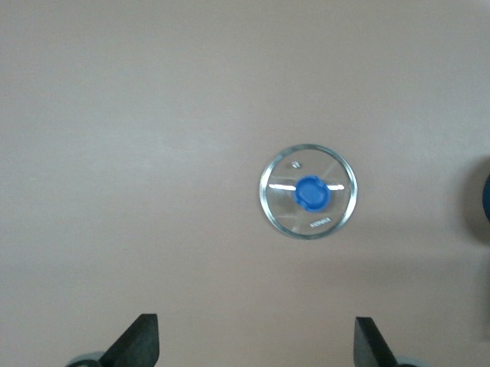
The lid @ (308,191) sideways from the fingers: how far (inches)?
right: 2.3 inches
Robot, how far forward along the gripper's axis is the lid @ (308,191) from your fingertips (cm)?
approx. 39.3 centimetres
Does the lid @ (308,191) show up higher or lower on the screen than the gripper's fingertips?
higher
